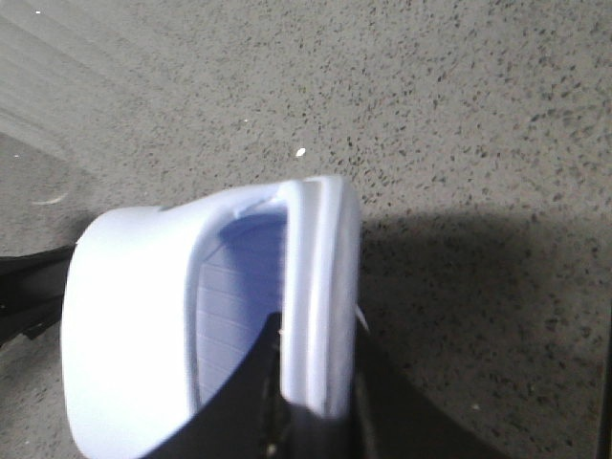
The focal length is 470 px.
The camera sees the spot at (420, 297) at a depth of 19 cm.
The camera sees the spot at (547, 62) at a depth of 19 cm.
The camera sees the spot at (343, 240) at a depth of 9 cm.
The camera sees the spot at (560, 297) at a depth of 16 cm.
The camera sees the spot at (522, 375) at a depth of 16 cm.
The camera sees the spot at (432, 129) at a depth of 21 cm.
